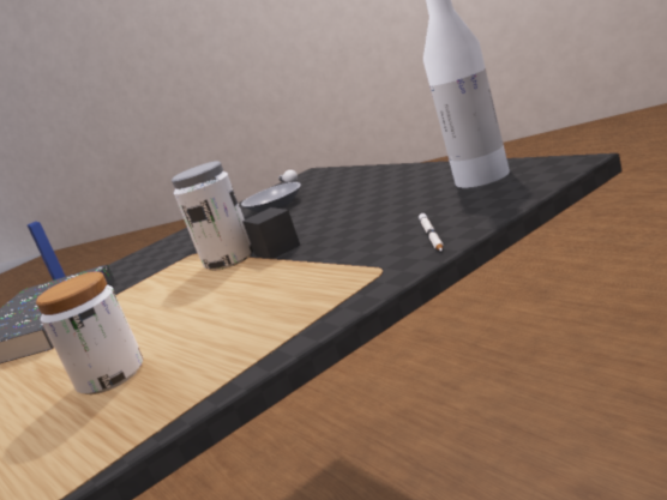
In this photo, of the spot at pixel (286,244) and the spot at pixel (539,312), the more distant one is the spot at pixel (539,312).
The range from the camera to the block @ (271,233) is 88 cm.
In this image, the depth of the jar @ (90,333) is roughly 61 cm.
The spot at pixel (606,269) is at a depth of 193 cm.
